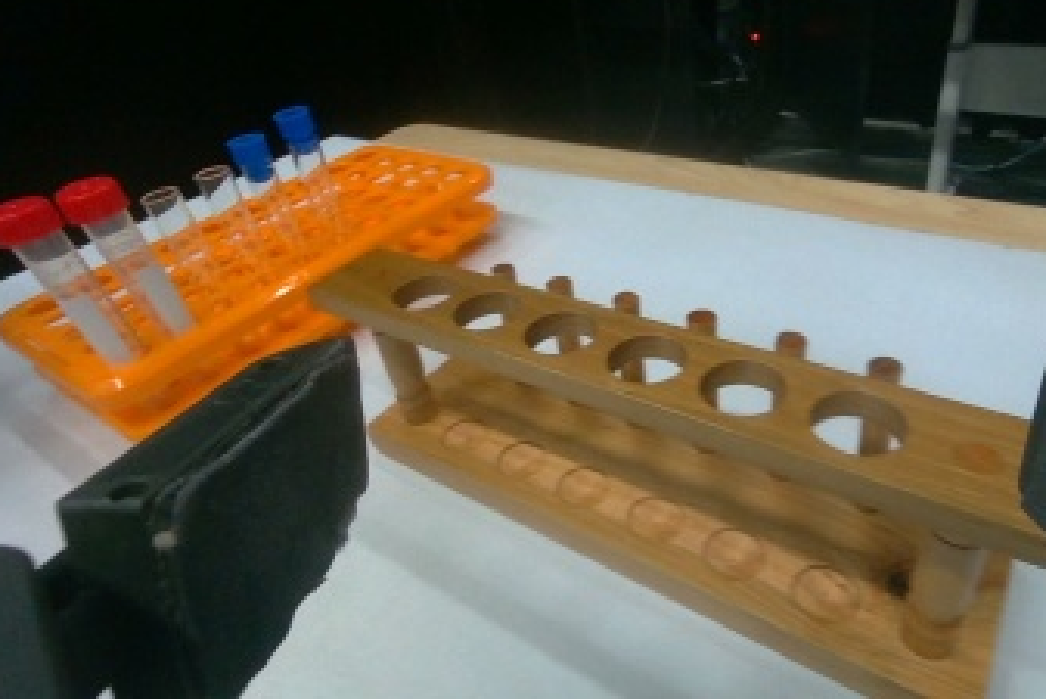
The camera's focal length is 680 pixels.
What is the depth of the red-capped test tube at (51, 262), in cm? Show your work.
Physical span ≈ 7.4 cm
Edges: (7, 203), (126, 362)
Apparent span = √((126 − 7)² + (362 − 203)²) = 199 px
Distance from the camera = focal length × physical span / apparent span = 680 × 7.4 / 199 = 25.3 cm
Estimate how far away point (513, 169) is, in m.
0.542
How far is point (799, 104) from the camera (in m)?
2.011
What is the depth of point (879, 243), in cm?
39.1
